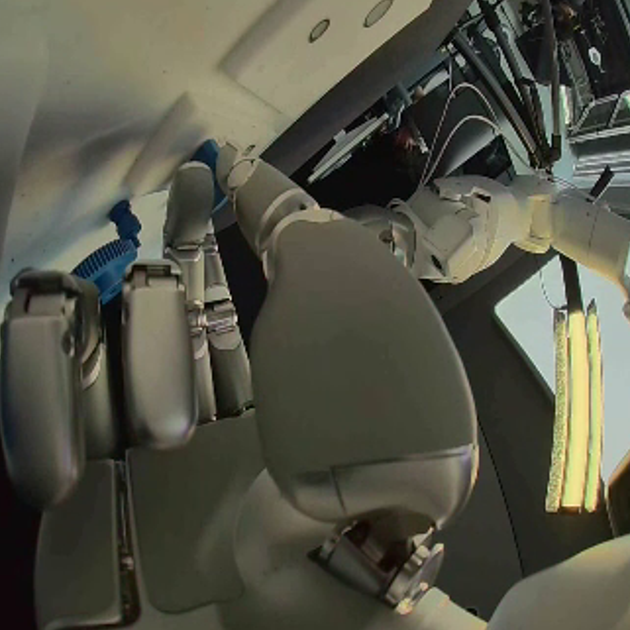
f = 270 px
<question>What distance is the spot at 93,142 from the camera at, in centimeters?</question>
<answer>6.0 cm</answer>
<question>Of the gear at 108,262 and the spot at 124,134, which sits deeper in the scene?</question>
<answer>the gear at 108,262</answer>
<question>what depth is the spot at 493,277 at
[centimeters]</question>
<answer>251.1 cm</answer>
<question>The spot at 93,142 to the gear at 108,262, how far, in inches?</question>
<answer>3.6 in</answer>
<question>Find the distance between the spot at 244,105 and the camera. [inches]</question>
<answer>4.8 in</answer>
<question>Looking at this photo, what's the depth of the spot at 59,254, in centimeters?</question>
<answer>9.1 cm</answer>
